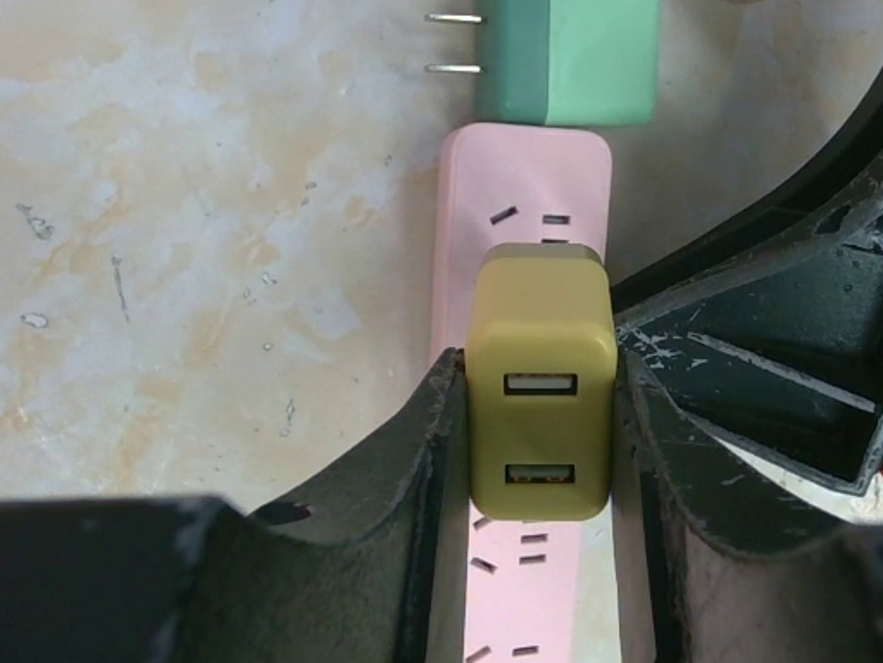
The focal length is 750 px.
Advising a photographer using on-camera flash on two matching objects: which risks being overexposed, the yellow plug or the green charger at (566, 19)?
The yellow plug.
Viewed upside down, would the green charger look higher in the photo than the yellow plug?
No.
